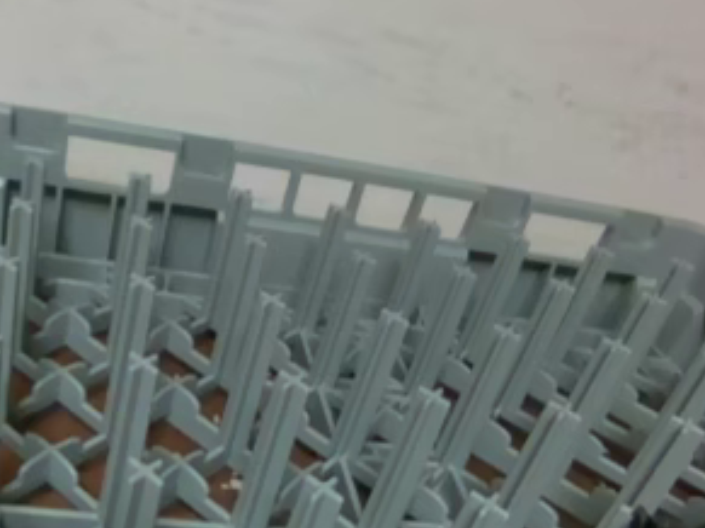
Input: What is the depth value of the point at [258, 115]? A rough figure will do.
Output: 597 mm.
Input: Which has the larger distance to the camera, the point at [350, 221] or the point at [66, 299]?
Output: The point at [350, 221].
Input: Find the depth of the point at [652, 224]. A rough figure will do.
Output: 547 mm.
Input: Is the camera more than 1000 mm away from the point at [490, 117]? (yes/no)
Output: No.
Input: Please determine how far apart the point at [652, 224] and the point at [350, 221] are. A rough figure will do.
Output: 202 mm.
